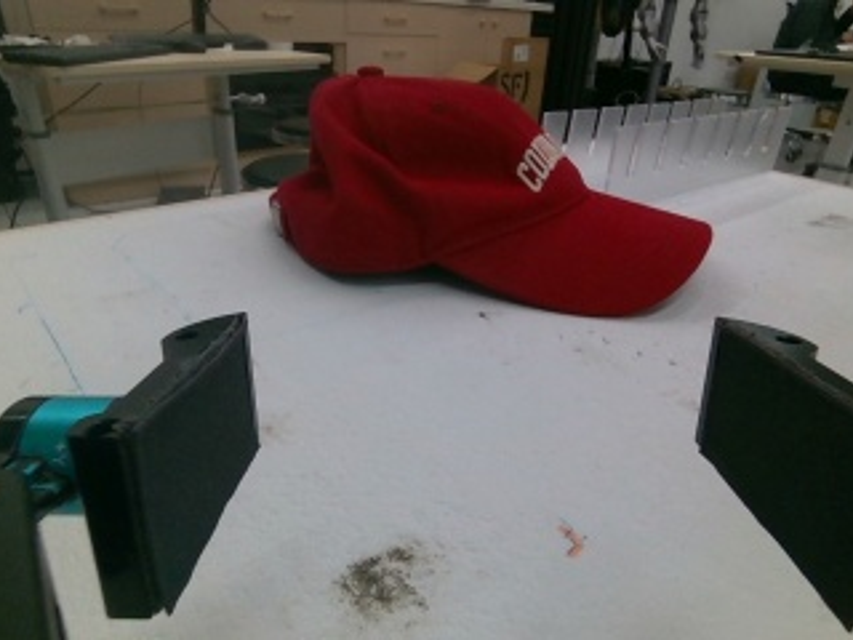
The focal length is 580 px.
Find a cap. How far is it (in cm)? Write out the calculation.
Position in the image: (483, 201)
Opposite edges: (311, 163), (711, 229)
Apparent size = sqrt((711 - 311)^2 + (229 - 163)^2) = 405 px
Actual size ≈ 23.3 cm
Distance = focal length * actual size / apparent size = 580 * 23.3 / 405 = 33.4 cm
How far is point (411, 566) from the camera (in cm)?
15.7
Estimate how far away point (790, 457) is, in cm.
8.0
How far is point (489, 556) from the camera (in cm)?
16.1
